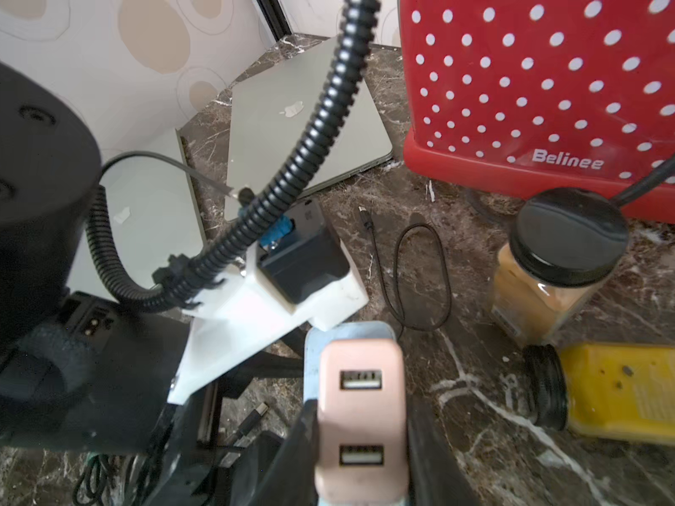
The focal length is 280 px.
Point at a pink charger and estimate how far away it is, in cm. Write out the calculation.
Pixel: (361, 468)
Edges: (318, 421), (405, 420)
Span in the image = √((405 − 318)² + (421 − 420)²) = 87 px
True span ≈ 2.4 cm
Distance from the camera = focal length × true span / span in the image = 280 × 2.4 / 87 = 7.7 cm
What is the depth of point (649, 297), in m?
0.19
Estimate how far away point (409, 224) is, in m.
0.28
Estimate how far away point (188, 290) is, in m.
0.11
